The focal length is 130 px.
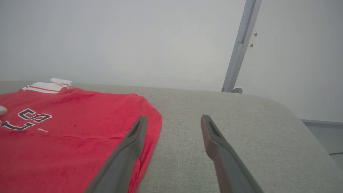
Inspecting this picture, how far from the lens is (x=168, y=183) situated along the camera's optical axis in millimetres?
178

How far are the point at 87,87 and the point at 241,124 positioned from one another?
1.404 ft

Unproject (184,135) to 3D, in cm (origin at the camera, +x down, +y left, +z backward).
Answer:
(7.3, -2.5, -24.3)

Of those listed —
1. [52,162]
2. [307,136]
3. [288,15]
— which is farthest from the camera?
[288,15]

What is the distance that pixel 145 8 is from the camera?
429mm

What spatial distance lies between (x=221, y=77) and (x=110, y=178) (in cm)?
58.9

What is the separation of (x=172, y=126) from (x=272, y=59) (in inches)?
22.68

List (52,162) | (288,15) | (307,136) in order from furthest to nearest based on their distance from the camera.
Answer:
(288,15), (307,136), (52,162)

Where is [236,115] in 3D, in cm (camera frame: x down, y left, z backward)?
(4.7, -14.8, -29.8)

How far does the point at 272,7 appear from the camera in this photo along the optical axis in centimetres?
44.8

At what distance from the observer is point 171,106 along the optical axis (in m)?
0.313

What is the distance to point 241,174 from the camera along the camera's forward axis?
5.9 centimetres

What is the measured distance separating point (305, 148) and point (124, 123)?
34.0 centimetres

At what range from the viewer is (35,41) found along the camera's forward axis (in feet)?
1.628

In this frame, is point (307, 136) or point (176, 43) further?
point (176, 43)

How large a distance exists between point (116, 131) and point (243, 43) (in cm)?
54.4

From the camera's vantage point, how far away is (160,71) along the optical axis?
1.858 ft

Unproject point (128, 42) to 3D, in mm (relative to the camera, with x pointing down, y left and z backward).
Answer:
(-205, 164, -503)

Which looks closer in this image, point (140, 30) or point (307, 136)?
point (307, 136)

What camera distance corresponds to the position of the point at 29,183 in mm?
161

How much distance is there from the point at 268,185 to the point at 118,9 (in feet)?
1.888

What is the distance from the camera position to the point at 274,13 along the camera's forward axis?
0.460 meters
